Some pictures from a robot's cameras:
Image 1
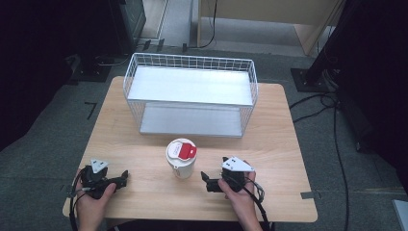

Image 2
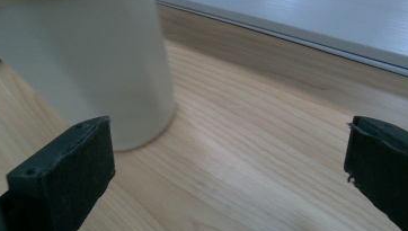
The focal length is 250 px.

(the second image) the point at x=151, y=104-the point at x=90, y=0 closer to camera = the point at x=90, y=0
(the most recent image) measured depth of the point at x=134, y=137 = 18.1 cm
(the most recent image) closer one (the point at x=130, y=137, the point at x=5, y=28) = the point at x=5, y=28
